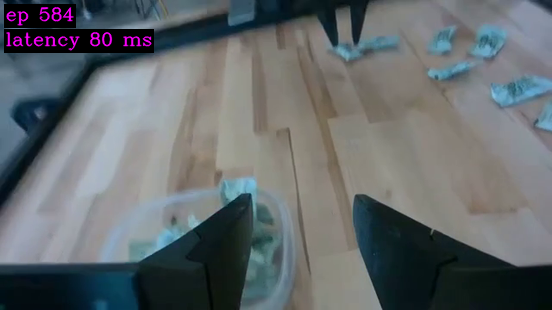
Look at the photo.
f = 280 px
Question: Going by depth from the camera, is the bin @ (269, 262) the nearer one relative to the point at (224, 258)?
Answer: no

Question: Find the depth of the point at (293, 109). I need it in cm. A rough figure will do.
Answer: 34 centimeters

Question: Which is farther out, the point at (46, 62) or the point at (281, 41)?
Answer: the point at (46, 62)

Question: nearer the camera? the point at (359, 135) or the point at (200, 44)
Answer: the point at (359, 135)

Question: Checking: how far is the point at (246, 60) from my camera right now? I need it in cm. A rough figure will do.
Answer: 44 centimeters

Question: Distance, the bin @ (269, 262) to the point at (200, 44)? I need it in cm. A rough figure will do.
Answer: 45 centimeters

